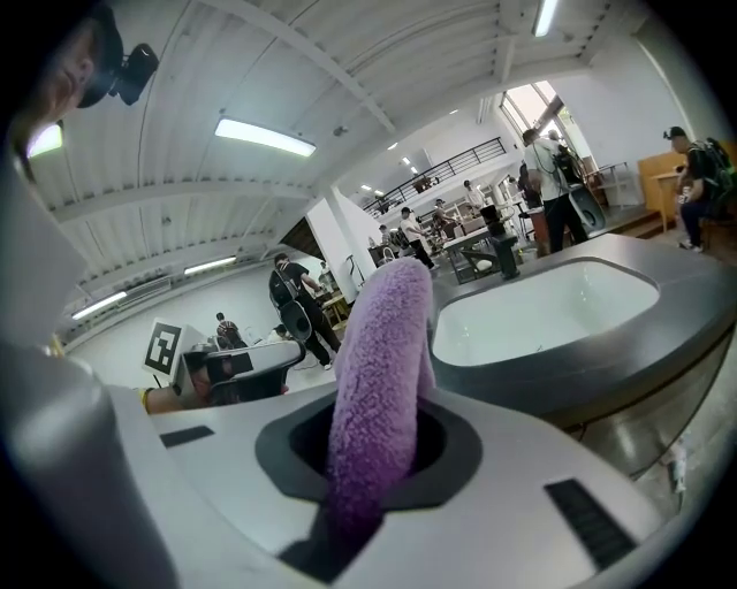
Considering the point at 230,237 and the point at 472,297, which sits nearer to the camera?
the point at 472,297

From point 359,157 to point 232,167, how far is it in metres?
1.943

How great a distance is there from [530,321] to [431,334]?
0.640 feet

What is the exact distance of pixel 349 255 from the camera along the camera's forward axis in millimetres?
4072

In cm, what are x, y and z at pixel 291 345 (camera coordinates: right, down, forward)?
(-8.6, 5.5, 17.3)

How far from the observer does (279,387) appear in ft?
0.585

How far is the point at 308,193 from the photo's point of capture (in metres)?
2.988

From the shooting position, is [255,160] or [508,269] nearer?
[508,269]

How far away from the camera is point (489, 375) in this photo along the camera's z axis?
0.602 feet

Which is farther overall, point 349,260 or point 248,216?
point 349,260

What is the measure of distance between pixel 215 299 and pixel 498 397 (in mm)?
5560

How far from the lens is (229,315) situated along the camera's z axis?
3.878 metres

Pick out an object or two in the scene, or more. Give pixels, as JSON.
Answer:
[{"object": "fluffy purple cloth", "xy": [382, 368]}]

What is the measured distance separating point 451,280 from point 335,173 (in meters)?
2.764

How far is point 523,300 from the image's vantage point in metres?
0.301

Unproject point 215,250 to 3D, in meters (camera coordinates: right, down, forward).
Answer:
(-3.337, -0.951, 2.910)

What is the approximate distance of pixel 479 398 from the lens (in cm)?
16.3

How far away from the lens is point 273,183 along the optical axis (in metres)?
2.366
